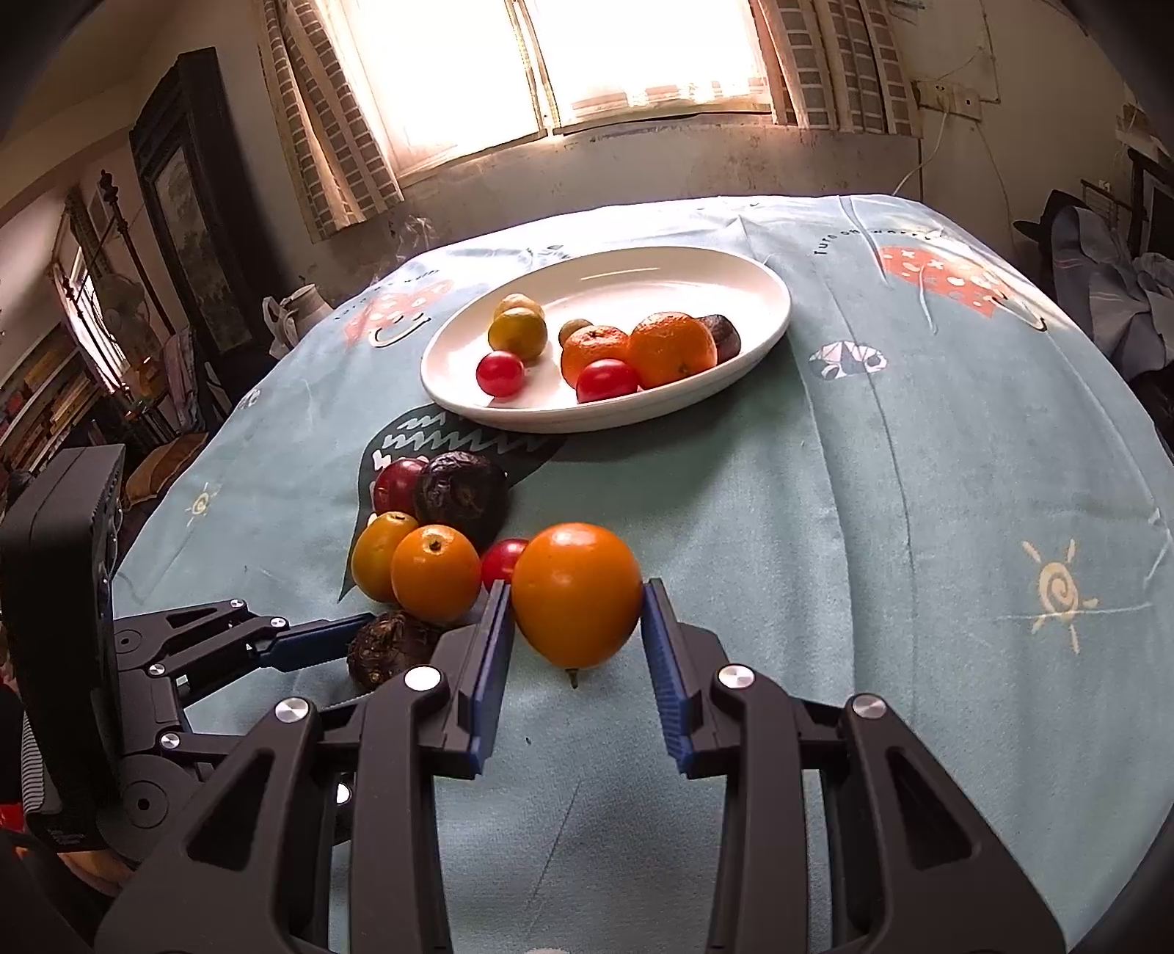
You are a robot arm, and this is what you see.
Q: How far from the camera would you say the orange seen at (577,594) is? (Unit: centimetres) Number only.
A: 10.7
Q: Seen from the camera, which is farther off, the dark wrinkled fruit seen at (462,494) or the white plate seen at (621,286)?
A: white plate
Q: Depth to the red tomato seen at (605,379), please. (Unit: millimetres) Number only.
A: 211
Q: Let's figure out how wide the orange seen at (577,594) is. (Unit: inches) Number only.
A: 1.3
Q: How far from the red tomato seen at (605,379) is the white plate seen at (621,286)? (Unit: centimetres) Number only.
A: 18.8
